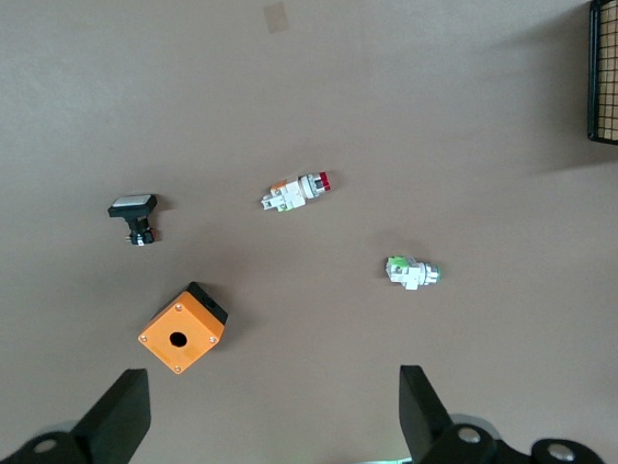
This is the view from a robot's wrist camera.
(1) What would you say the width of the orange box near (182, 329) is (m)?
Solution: 0.098
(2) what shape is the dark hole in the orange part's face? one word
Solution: round
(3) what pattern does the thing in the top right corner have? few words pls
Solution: black wire grid
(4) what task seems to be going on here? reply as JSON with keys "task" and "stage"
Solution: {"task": "picking up or sorting small parts laid out on a flat surface", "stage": "gripper open, nothing held yet"}
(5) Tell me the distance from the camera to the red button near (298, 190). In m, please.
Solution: 0.500
